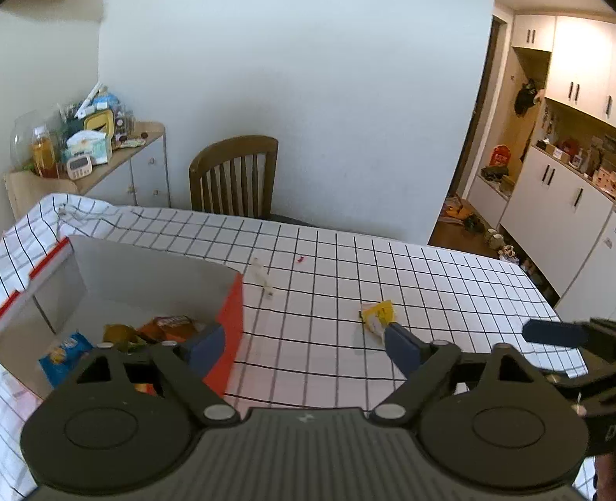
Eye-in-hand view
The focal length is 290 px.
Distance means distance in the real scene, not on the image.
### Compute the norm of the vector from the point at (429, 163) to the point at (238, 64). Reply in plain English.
Straight-line distance, the point at (429, 163) to the point at (238, 64): 889 mm.

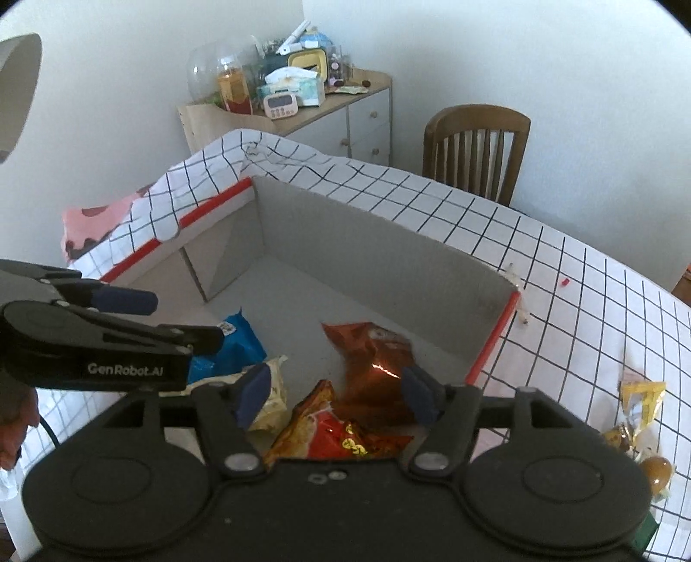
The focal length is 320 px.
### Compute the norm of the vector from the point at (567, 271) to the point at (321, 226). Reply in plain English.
Straight-line distance, the point at (567, 271) to the point at (321, 226): 319 mm.

